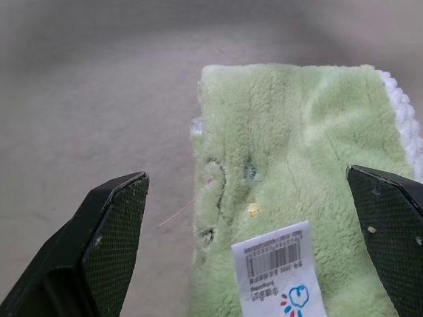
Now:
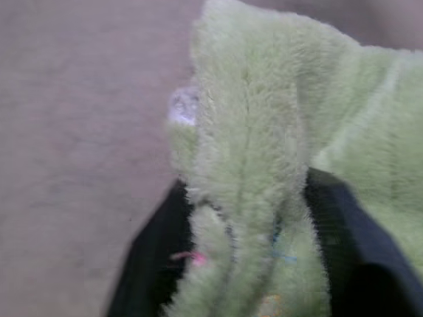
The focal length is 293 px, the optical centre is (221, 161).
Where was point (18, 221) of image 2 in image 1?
hidden
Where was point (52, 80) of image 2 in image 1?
[128, 120]
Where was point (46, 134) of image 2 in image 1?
[132, 153]
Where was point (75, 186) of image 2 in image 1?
[157, 180]
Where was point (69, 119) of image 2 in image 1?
[144, 141]
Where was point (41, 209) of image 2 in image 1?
hidden
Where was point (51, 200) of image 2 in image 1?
hidden
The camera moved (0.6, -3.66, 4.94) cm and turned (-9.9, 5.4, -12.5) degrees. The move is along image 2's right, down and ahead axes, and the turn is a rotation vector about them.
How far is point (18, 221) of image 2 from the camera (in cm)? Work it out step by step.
Match in image 1: hidden, so can't triangulate
Depth by eye ≈ 10.3 cm
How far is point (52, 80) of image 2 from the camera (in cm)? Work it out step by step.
Match in image 1: (128, 120)
Lens distortion: small
With the camera's turn undone = (128, 120) rotated by (9.9, -5.4, 12.5) degrees = (109, 40)
Disparity in x = 109 − 52 = 57 px
Pixels from centre = 109 − 221 = -112 px
Depth = (focal length × move right − pixels from centre × move ahead) / disparity = (293 × 0.6 − (-112) × 4.94) / 57 = (175.8 − (-553.28)) / 57 = 729.08 / 57 = 12.8 cm
